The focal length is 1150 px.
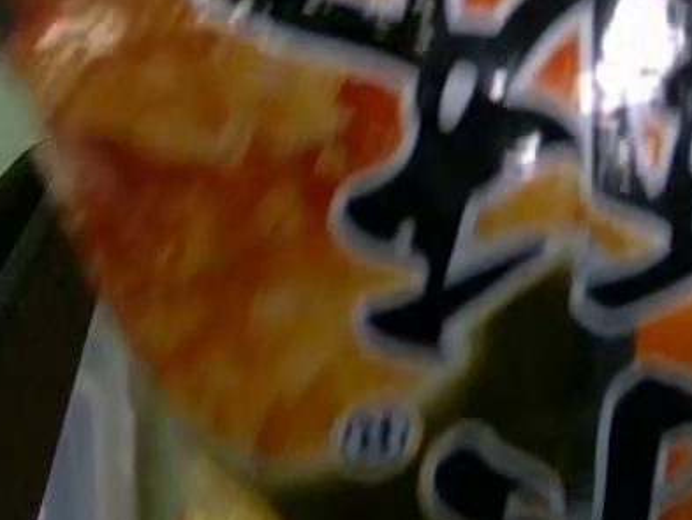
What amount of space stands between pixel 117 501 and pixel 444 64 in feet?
0.382

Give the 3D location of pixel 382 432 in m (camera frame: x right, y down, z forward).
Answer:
(0.003, 0.011, 0.072)

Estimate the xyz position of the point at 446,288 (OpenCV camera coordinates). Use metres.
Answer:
(0.006, 0.002, 0.066)

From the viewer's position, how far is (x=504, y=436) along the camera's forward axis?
72mm

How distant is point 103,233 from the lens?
2.66 inches

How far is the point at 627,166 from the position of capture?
0.062m

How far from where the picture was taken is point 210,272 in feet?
0.221

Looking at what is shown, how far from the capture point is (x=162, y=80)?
0.203 ft

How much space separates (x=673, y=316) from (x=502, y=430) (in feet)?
0.042

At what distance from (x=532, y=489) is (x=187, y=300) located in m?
0.026

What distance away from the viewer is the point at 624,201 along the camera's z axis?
0.063m

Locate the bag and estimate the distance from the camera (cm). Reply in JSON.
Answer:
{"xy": [557, 103], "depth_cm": 6.0}

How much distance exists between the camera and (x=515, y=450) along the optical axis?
0.073 m

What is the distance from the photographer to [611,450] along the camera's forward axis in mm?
73
